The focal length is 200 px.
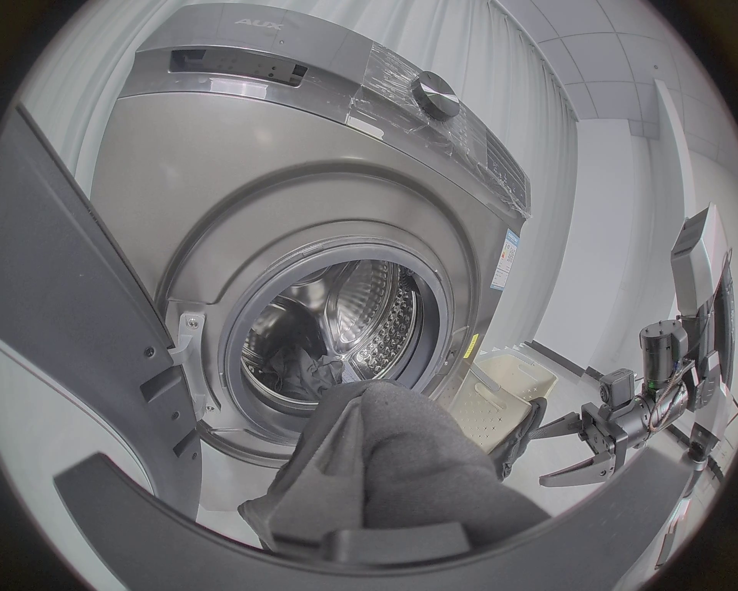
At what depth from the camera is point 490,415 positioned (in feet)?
1.58

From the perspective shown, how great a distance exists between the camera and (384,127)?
0.15 meters

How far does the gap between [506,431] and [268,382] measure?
0.67 metres

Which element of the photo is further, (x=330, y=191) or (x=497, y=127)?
(x=497, y=127)

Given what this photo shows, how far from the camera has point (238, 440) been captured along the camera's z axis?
0.20m

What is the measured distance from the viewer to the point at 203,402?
0.16 m

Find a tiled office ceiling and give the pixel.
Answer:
(614, 77)

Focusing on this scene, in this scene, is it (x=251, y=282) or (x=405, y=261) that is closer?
(x=251, y=282)

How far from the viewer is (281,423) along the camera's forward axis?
0.812 feet

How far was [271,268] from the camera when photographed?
16.3 cm

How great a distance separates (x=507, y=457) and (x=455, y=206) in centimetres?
64.4

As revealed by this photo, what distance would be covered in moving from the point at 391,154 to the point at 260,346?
0.52 m

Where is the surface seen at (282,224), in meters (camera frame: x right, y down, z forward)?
(-0.075, -0.059, 0.158)

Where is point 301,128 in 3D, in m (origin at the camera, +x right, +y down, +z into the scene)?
(-0.055, -0.132, 0.126)

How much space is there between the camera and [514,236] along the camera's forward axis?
317 millimetres

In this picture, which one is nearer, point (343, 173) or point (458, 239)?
point (343, 173)

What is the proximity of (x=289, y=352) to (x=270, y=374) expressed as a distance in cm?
7.3

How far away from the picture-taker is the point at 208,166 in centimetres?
10.8
